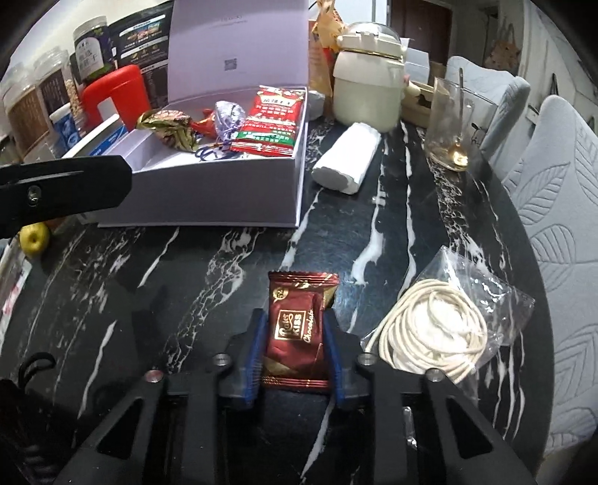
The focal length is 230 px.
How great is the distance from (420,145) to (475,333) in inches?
10.95

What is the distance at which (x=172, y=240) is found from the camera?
170 mm

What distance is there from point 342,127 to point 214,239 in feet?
0.791

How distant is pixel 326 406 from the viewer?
99mm

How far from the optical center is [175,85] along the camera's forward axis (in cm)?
25.2

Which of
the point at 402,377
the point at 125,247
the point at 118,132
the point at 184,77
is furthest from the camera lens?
the point at 184,77

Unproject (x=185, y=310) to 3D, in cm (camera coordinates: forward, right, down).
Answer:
(13.3, -7.0, 3.6)

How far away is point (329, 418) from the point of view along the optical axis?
9.5 centimetres

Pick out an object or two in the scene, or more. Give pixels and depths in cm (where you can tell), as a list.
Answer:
- clear crinkly plastic bag (448, 328)
- desk (186, 298): 13.8 cm
- chocolate packet (296, 331): 11.4 cm
- white soft-looking roll (345, 160): 19.4 cm

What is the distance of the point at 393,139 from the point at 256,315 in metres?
0.295

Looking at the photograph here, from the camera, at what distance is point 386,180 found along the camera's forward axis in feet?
0.690

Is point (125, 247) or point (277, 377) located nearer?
point (277, 377)

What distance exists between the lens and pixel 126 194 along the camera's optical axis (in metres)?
0.066

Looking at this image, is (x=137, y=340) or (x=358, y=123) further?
(x=358, y=123)

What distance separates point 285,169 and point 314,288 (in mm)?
73

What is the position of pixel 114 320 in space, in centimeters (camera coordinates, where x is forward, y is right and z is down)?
(12.6, -13.2, 4.9)

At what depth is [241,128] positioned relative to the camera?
0.635 ft

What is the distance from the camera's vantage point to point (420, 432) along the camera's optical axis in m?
0.050
